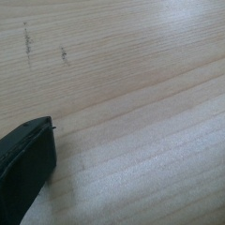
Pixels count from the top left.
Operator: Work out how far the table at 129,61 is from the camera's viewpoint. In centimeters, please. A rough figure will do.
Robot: 12 centimeters
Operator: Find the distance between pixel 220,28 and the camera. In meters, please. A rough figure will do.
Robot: 0.13 meters
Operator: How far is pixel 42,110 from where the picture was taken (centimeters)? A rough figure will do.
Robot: 11 centimeters
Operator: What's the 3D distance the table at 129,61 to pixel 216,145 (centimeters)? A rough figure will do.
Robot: 7 centimeters
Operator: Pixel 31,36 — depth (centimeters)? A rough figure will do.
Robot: 14 centimeters
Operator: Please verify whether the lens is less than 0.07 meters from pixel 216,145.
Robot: no
